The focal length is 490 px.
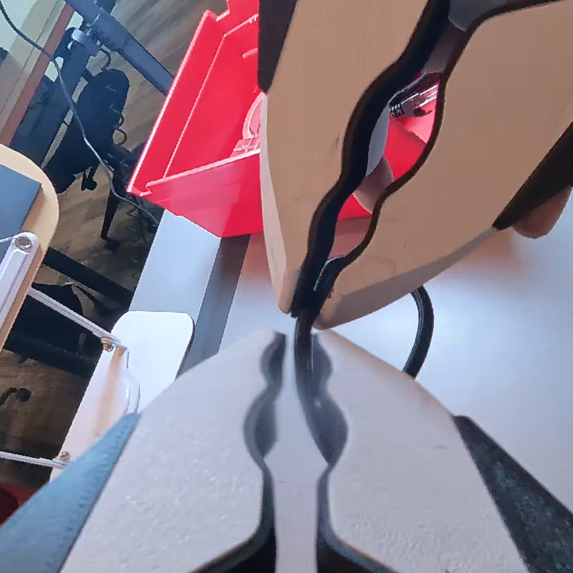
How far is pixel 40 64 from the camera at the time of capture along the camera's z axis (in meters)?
1.691

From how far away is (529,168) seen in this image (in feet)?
0.353

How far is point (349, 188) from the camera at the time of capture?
12.5cm

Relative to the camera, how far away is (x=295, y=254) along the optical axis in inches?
5.05

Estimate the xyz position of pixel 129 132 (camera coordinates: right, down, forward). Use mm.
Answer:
(-965, -906, 3275)

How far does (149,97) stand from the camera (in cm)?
330.3

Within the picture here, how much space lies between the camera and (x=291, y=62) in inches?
4.61

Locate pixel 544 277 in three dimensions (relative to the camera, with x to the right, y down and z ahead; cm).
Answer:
(14.8, -0.2, 28.0)

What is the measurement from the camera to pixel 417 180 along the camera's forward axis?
0.378ft

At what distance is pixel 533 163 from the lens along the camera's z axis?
0.351 feet

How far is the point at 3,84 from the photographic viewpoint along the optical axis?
197.6 centimetres

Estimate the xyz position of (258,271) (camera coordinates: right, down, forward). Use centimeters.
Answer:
(-2.5, -0.8, 46.5)
